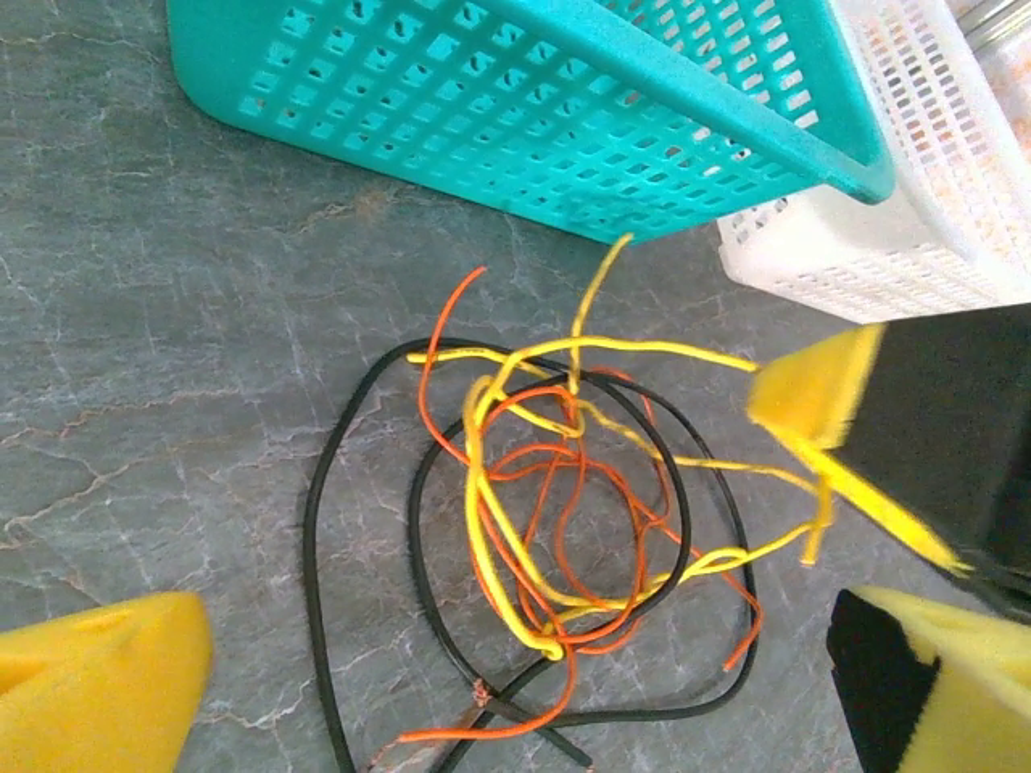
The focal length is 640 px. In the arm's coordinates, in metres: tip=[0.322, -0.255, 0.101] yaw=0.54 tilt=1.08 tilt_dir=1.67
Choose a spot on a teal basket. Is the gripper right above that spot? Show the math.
Teal basket: pixel (592, 119)
Where the gripper would land: (301, 657)
Error right in the picture: about 0.039 m
Error up in the picture: about 0.145 m
Picture right, in the arm's axes = (cos(yaw), sin(yaw)) = (cos(0.54), sin(0.54)) = (0.858, 0.514)
Picture up, in the arm's axes = (-sin(yaw), cos(yaw)) = (-0.514, 0.858)
Move = error right * picture right + error up * picture up = 0.039 * (0.858, 0.514) + 0.145 * (-0.514, 0.858) = (-0.041, 0.144) m
Target = tip + move = (0.322, -0.255) + (-0.041, 0.144) = (0.281, -0.111) m
Distance to move = sqrt((-0.041)^2 + 0.144^2) = 0.150 m
Lined up (within 0.02 m)? 0.150 >= 0.02, so no
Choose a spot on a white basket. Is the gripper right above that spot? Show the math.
White basket: pixel (946, 245)
Where the gripper would land: (301, 657)
Error right in the picture: about 0.203 m
Error up in the picture: about 0.154 m
Picture right, in the arm's axes = (cos(yaw), sin(yaw)) = (cos(0.54), sin(0.54)) = (0.858, 0.514)
Picture up, in the arm's axes = (-sin(yaw), cos(yaw)) = (-0.514, 0.858)
Move = error right * picture right + error up * picture up = 0.203 * (0.858, 0.514) + 0.154 * (-0.514, 0.858) = (0.095, 0.236) m
Target = tip + move = (0.322, -0.255) + (0.095, 0.236) = (0.417, -0.019) m
Distance to move = sqrt(0.095^2 + 0.236^2) = 0.254 m
Lined up (within 0.02 m)? 0.254 >= 0.02, so no
